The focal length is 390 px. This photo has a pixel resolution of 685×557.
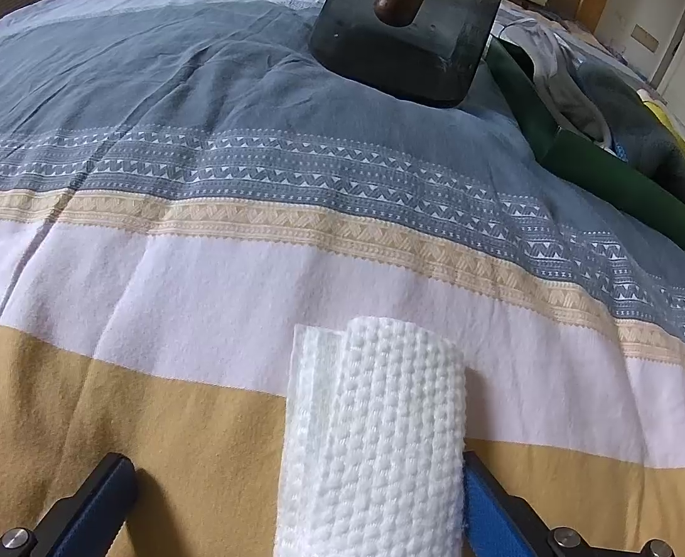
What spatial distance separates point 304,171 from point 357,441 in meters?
0.12

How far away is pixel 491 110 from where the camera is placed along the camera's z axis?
0.28 meters

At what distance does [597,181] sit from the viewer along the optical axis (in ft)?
0.76

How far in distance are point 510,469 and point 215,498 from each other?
0.10 meters

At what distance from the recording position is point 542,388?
133 millimetres

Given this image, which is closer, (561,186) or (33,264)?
(33,264)

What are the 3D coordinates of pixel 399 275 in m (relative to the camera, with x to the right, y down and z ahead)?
(0.022, -0.001, 0.151)

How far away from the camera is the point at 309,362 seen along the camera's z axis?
119mm

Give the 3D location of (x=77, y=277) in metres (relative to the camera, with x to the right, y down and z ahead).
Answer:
(-0.102, -0.004, 0.127)

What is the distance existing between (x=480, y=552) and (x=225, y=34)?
0.38 metres

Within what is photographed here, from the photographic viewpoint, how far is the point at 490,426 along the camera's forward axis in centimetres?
12.3

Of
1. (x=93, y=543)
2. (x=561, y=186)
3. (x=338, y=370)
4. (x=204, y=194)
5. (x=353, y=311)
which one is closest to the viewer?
(x=93, y=543)

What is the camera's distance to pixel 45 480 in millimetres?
83

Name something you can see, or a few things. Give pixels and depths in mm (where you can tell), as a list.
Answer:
- brown handle (410, 5)
- green tray (662, 194)
- folded white textured towel (372, 495): 91 mm

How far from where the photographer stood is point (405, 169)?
193 millimetres

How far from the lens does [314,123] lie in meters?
0.21

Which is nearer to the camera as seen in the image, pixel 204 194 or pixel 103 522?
pixel 103 522

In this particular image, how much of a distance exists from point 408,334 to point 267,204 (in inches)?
3.21
